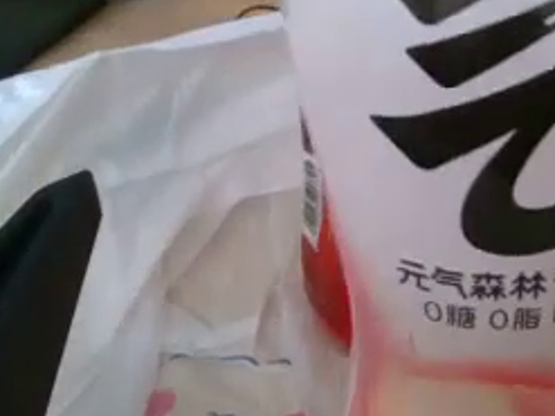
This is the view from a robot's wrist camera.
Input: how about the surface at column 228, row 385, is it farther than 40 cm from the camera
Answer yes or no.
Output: no
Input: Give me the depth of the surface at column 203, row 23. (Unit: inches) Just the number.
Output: 20.7
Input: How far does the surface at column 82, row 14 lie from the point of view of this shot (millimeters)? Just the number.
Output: 552
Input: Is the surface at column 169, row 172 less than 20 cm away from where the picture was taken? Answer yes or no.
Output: no
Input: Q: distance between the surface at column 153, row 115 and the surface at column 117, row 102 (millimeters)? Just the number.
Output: 13
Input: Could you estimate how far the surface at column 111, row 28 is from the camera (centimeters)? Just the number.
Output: 53.9
